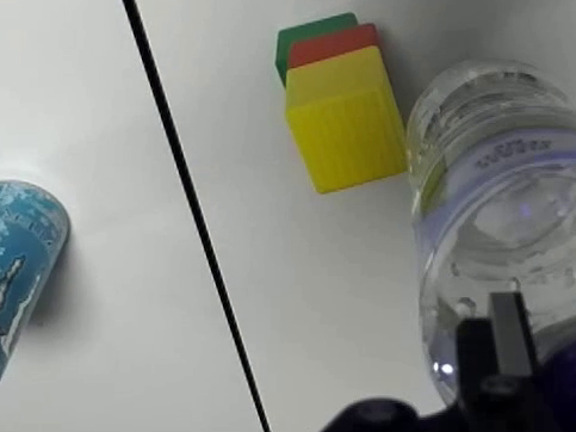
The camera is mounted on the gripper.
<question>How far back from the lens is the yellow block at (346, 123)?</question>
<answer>around 39.5 cm</answer>
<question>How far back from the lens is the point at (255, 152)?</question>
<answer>around 57.9 cm</answer>
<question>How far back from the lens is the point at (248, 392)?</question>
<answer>around 71.5 cm</answer>
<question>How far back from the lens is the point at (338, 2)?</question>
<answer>around 51.7 cm</answer>
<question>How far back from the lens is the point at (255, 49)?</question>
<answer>around 53.7 cm</answer>
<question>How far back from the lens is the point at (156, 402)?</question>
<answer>around 72.4 cm</answer>
